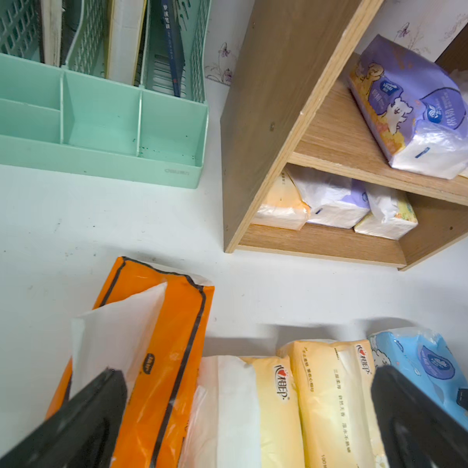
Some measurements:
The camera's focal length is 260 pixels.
**Question:** What's the depth to the light blue pack at (412, 348)?
**Answer:** Around 0.324 metres.

**Question:** What distance separates the cream-yellow bottom pack at (243, 426) from the camera?
**Answer:** Around 0.207 metres.

**Question:** I'm wondering how far the light blue pack at (412, 348) is from the cream-yellow bottom pack at (243, 426).
**Answer:** Around 0.237 metres.

